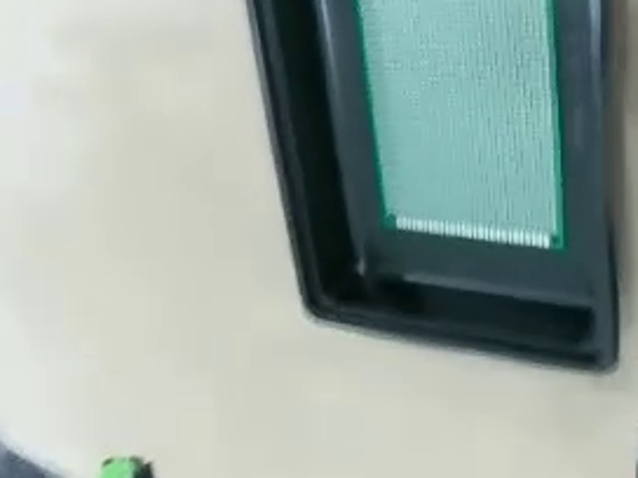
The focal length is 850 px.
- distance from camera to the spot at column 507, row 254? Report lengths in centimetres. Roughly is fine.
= 33
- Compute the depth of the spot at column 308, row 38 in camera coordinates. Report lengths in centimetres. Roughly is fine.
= 33
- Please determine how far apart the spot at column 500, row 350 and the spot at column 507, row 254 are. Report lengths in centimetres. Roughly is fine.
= 4
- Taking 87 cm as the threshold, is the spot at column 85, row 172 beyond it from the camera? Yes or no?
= No
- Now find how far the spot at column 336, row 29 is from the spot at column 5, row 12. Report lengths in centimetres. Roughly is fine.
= 23
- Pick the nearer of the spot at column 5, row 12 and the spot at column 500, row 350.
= spot at column 500, row 350
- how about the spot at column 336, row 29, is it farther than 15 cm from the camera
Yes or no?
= Yes
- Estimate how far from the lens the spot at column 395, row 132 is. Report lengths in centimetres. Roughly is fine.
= 34
